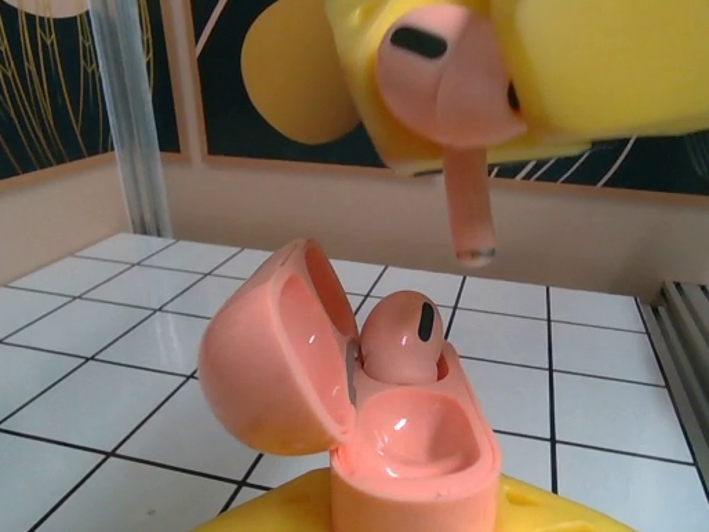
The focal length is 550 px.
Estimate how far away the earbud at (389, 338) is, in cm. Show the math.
Physical span ≈ 1.5 cm
Opposite edges: (360, 338), (443, 338)
Span in pixels = 443 - 360 = 83 px
Distance = focal length · physical span / span in pixels = 550 · 1.5 / 83 = 9.9 cm
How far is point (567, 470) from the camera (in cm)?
37.6
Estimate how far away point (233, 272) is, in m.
0.667
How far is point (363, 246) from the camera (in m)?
0.765
